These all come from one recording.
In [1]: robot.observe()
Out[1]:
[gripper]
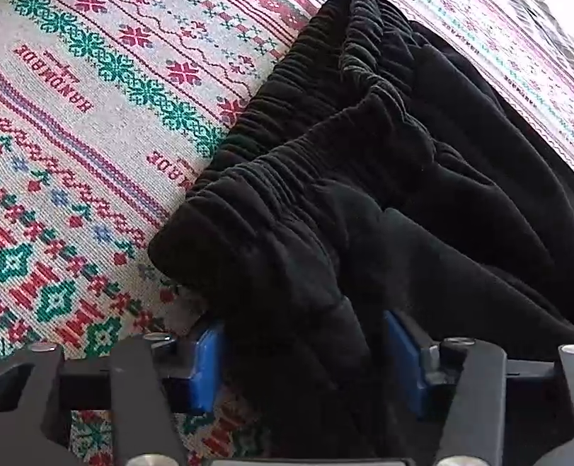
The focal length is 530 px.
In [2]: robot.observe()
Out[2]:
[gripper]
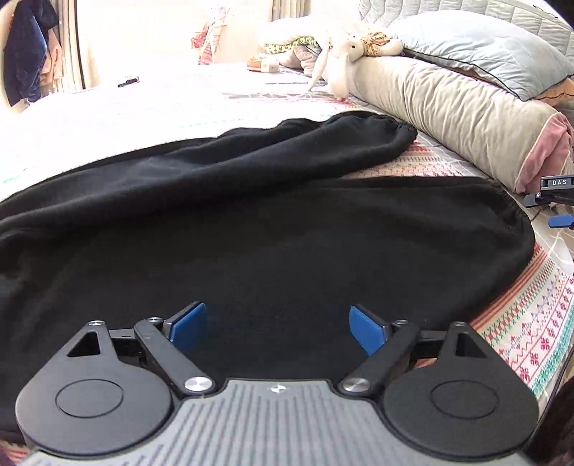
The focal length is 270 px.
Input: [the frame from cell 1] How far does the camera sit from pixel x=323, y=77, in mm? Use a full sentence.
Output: The estimated depth of pixel x=323, y=77 from the camera is 233mm.
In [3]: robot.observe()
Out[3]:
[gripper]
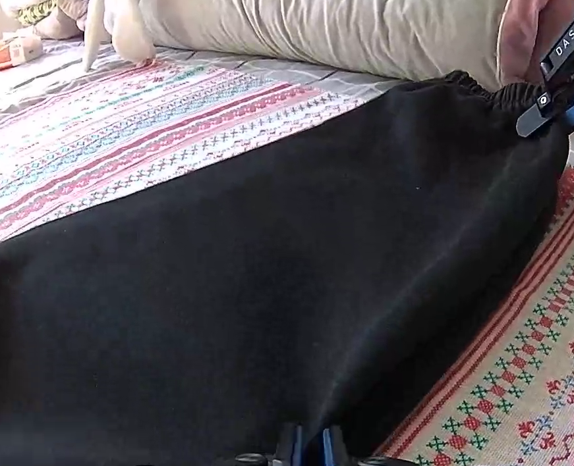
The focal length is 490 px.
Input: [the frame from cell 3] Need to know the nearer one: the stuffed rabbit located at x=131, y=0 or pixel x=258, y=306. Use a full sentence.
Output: Of the stuffed rabbit located at x=131, y=0 and pixel x=258, y=306, the shallower in depth is pixel x=258, y=306.
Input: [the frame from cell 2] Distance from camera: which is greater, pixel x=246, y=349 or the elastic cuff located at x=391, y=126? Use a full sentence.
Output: Between pixel x=246, y=349 and the elastic cuff located at x=391, y=126, the object deeper in the scene is the elastic cuff located at x=391, y=126.
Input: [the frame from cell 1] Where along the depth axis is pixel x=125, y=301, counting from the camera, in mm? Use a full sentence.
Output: The distance between the camera and pixel x=125, y=301 comes out to 154mm.
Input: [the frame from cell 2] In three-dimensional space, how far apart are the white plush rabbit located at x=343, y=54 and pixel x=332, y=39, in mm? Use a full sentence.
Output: Measured point to point, the white plush rabbit located at x=343, y=54 and pixel x=332, y=39 are 83mm apart.
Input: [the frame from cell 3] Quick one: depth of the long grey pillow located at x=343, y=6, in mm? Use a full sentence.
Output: The camera is separated from the long grey pillow located at x=343, y=6 by 507mm.
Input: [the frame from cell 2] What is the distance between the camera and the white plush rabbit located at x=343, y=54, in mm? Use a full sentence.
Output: The white plush rabbit located at x=343, y=54 appears at a camera distance of 626mm.
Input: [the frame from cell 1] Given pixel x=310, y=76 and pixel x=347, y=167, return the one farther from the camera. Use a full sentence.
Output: Between pixel x=310, y=76 and pixel x=347, y=167, the one lying at greater depth is pixel x=310, y=76.
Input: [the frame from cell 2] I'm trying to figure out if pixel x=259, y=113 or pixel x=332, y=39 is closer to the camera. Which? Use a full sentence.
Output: Between pixel x=259, y=113 and pixel x=332, y=39, the one that comes first in depth is pixel x=259, y=113.
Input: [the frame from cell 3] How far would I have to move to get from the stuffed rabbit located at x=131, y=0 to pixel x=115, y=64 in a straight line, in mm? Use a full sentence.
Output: Taking depth into account, the stuffed rabbit located at x=131, y=0 and pixel x=115, y=64 are 120mm apart.
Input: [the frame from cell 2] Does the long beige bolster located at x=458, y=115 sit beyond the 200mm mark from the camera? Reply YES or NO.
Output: YES.
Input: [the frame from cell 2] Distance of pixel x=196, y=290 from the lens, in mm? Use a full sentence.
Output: From the look of it, pixel x=196, y=290 is 190mm from the camera.
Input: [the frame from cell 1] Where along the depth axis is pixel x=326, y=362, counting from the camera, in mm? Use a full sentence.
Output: In camera coordinates, pixel x=326, y=362 has a depth of 143mm.
